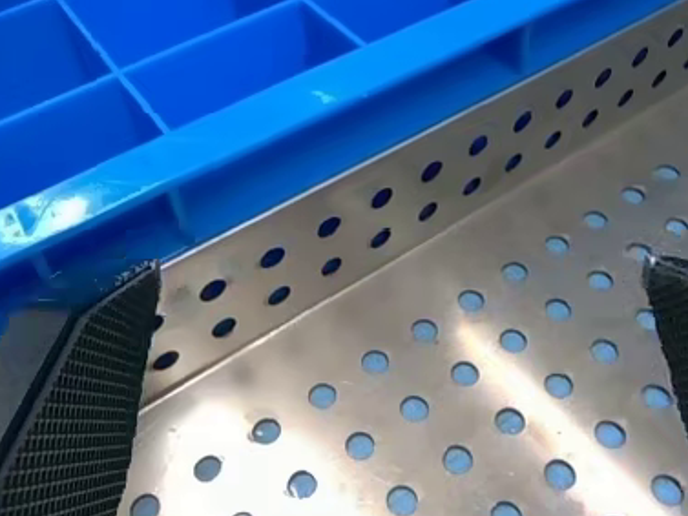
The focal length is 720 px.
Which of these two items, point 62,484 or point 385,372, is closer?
point 62,484

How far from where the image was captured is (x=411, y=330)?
19.1 centimetres

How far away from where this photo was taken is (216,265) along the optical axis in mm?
160

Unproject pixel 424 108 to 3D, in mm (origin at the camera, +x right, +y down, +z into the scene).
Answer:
(20, -38, 180)

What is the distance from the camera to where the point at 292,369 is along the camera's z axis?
18.4cm

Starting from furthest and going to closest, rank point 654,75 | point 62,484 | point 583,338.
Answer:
point 654,75
point 583,338
point 62,484

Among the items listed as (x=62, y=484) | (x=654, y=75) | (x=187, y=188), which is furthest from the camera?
(x=654, y=75)

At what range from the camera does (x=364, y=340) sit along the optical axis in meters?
0.189

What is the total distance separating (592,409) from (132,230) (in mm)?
115

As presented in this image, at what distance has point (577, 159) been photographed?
0.227 metres

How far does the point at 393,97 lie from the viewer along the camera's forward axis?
174 millimetres

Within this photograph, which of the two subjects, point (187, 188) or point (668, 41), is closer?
point (187, 188)

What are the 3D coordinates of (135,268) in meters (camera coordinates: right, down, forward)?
(-0.028, 0.001, 0.095)

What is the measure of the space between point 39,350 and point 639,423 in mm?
147

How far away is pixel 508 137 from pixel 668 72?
74 millimetres

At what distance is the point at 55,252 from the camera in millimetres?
143

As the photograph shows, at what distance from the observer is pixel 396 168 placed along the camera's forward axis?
0.176m

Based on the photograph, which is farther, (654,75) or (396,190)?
(654,75)

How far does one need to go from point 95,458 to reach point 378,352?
115mm

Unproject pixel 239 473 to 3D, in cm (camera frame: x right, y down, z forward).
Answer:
(-2.4, 4.9, 16.9)

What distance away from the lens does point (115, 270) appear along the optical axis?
9.2 cm

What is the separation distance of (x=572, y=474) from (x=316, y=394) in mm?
61

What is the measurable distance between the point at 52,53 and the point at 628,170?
183 mm
